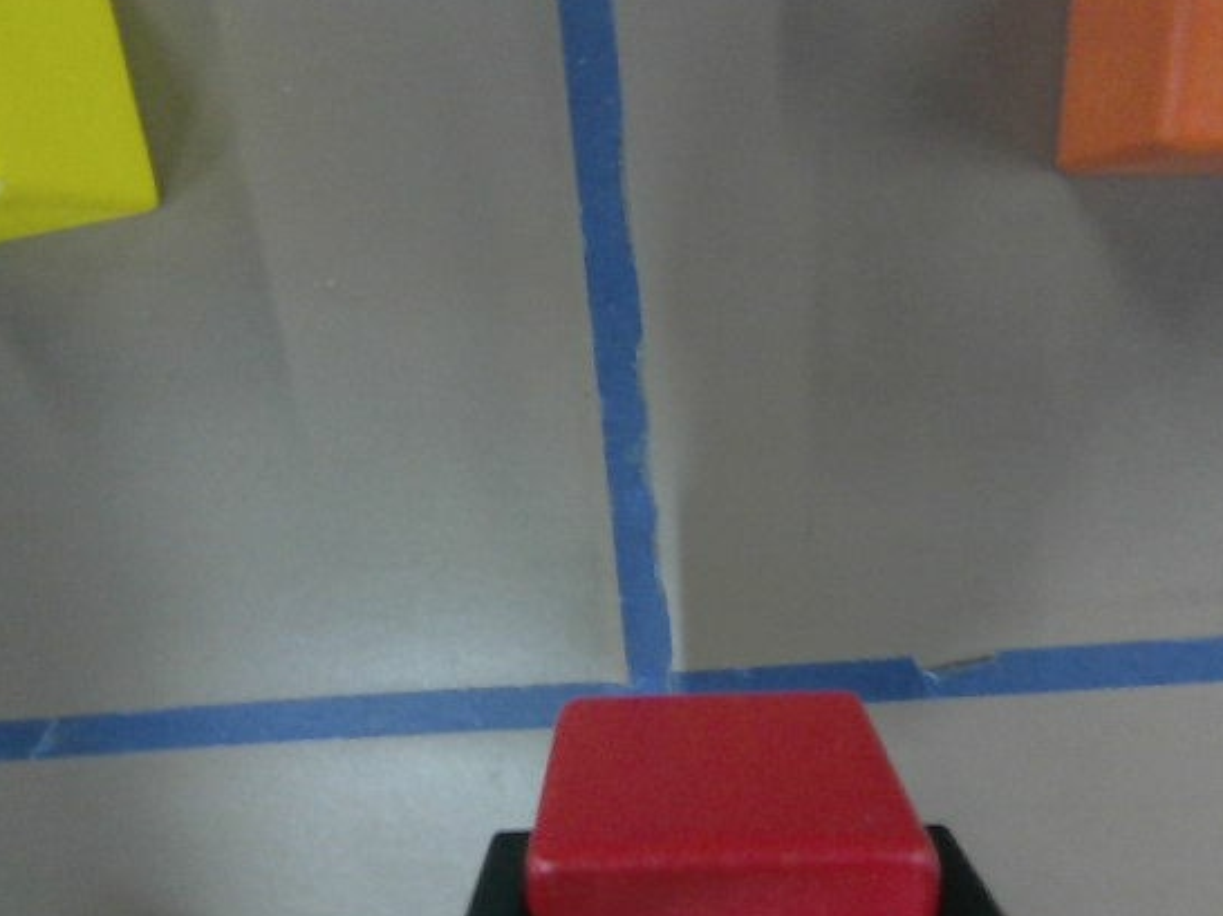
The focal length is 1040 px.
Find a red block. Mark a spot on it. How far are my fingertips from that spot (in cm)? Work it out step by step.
Where the fingertips would meet: at (719, 890), depth ≈ 16.0 cm
Red block: at (733, 872), depth ≈ 12.3 cm
Forward = object depth - fingertip depth = 12.3 - 16.0 = -3.7 cm
Right of the fingertips ≈ -0.1 cm
Down from the fingertips ≈ -1.6 cm
Total distance = sqrt(forward^2 + right^2 + down^2) = sqrt((-3.7)^2 + (-0.1)^2 + (-1.6)^2) = 4.0 cm
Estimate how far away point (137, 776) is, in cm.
23.3
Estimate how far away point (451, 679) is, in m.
0.221
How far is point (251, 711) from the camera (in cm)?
22.7
